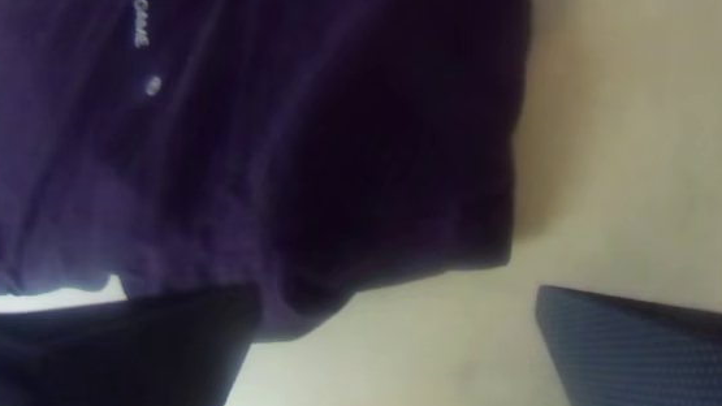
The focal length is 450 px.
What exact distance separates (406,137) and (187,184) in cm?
9.5

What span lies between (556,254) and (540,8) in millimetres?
102

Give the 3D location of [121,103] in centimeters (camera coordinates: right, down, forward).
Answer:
(-12.2, -4.8, 19.8)

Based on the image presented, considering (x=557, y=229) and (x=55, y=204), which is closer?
(x=557, y=229)

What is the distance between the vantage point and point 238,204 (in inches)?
6.58

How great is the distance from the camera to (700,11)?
13.7 centimetres

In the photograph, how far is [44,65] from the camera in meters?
0.221

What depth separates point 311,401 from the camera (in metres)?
0.213

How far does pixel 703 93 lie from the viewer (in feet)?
0.470

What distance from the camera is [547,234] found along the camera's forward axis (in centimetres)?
17.1

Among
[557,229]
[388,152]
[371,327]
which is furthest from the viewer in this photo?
[371,327]

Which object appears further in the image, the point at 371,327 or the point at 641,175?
the point at 371,327

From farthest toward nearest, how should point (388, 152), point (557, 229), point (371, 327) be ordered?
point (371, 327) > point (557, 229) > point (388, 152)

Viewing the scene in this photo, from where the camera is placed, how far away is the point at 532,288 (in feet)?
0.576

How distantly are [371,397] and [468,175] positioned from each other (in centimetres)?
12.6

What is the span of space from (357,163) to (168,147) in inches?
3.59

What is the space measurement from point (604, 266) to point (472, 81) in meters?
0.098

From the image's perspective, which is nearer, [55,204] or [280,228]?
[280,228]

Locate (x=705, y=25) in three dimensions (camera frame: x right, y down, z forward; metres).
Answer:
(0.146, -0.076, 0.138)

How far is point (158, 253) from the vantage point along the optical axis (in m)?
0.184

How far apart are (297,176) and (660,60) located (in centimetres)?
15.2

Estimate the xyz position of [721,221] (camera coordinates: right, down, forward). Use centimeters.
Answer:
(15.5, 1.0, 14.8)

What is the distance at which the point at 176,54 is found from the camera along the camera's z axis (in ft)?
0.608
